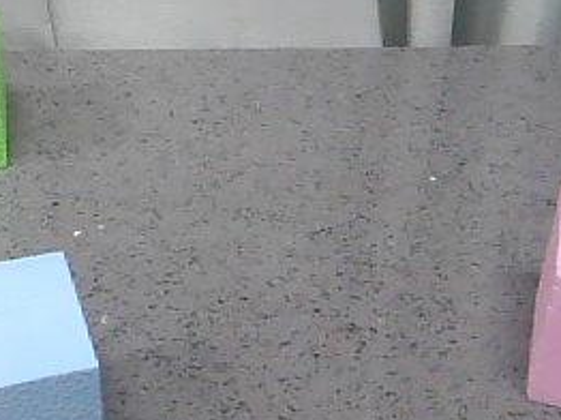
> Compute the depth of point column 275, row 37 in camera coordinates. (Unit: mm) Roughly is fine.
Somewhere near 627 mm.
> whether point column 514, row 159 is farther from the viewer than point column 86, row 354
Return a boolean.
True
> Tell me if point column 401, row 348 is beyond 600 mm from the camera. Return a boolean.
False
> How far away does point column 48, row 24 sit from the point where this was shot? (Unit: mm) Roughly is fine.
Roughly 612 mm.
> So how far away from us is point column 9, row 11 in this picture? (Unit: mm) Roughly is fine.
Estimated at 600 mm.
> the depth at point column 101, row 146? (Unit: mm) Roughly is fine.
The depth is 534 mm.
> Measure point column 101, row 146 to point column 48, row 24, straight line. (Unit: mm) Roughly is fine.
Roughly 119 mm in a straight line.
